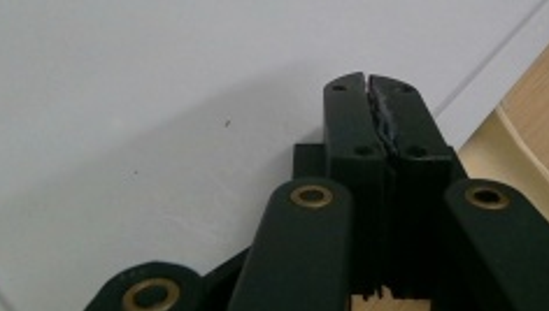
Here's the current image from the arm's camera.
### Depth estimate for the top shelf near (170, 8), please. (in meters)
0.113m

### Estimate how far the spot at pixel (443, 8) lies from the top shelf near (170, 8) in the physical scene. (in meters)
0.075m

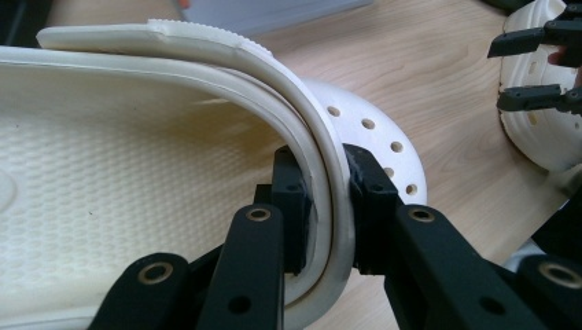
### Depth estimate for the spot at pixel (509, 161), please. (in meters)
0.390m

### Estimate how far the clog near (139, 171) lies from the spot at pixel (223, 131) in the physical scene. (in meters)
0.040m

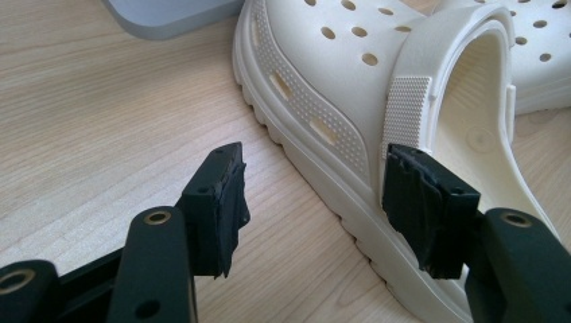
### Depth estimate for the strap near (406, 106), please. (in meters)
0.122m

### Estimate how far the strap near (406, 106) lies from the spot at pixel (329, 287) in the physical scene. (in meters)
0.108m

